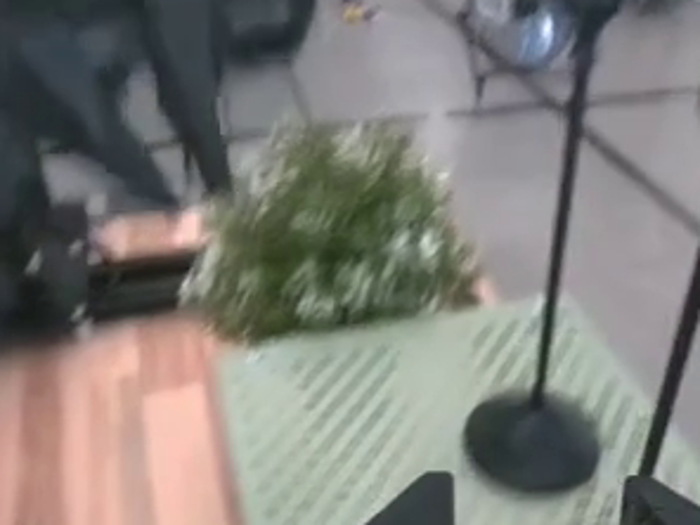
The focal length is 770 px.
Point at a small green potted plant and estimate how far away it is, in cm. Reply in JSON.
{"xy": [336, 251], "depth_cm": 45.4}
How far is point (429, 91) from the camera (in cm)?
325.7
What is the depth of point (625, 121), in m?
3.179
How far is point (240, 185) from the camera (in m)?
0.465
